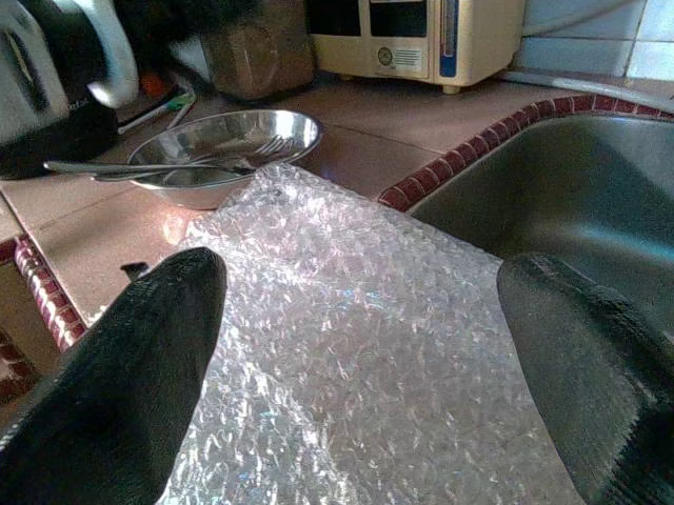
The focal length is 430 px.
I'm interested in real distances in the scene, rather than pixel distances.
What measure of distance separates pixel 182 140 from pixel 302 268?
24.6 cm

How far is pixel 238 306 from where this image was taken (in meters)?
0.19

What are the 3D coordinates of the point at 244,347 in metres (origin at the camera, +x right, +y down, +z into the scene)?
(-0.037, 0.042, 0.174)

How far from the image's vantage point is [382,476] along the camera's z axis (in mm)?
124

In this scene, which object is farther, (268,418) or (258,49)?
(258,49)

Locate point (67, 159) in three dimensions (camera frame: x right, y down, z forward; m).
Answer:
(-0.273, -0.090, 0.430)

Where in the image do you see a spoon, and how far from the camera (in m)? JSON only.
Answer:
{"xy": [159, 167], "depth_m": 0.329}

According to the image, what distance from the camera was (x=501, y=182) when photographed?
0.40 meters

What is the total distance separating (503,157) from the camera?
15.34 inches

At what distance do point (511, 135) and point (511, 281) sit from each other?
13.53 inches

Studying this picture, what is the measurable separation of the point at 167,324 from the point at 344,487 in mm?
86

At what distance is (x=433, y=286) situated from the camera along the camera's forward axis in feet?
0.56

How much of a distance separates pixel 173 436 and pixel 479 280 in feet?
0.43

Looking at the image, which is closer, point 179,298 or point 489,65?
point 179,298

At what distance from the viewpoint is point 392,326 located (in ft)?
0.53

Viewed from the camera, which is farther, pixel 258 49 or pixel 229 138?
pixel 258 49

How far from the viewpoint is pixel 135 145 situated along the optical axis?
1.542 ft

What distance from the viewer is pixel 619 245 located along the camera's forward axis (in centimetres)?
42.9
